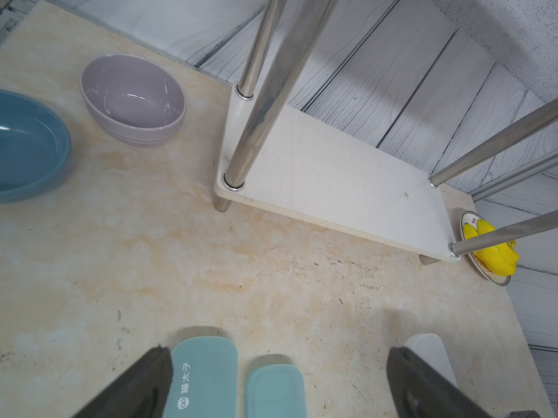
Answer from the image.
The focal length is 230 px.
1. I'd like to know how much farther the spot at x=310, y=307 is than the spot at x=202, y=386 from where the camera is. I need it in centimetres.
11.1
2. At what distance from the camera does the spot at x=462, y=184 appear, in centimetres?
76.3
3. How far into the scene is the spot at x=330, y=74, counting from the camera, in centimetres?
48.2
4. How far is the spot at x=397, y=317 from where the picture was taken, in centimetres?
41.8
